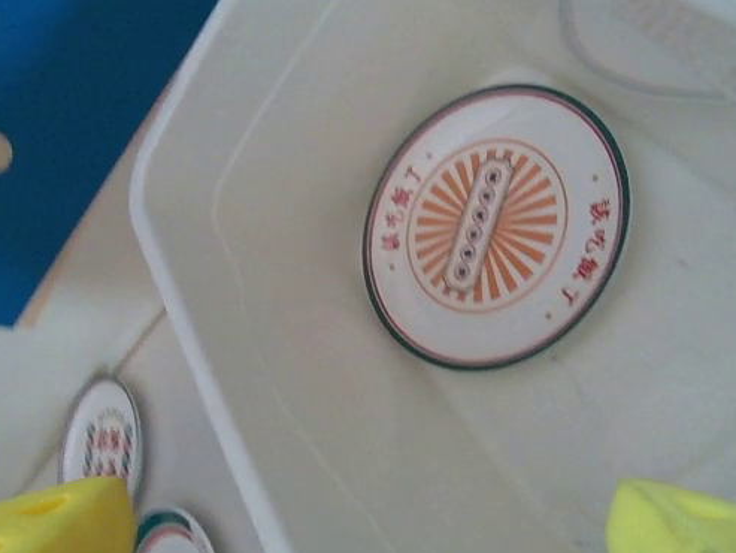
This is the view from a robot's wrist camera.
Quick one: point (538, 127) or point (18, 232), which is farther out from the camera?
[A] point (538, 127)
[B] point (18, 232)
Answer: [B] point (18, 232)
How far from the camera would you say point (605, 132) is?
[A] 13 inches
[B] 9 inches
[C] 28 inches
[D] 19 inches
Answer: [A] 13 inches
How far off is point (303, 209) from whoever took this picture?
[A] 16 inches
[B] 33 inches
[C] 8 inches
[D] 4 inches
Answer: [A] 16 inches
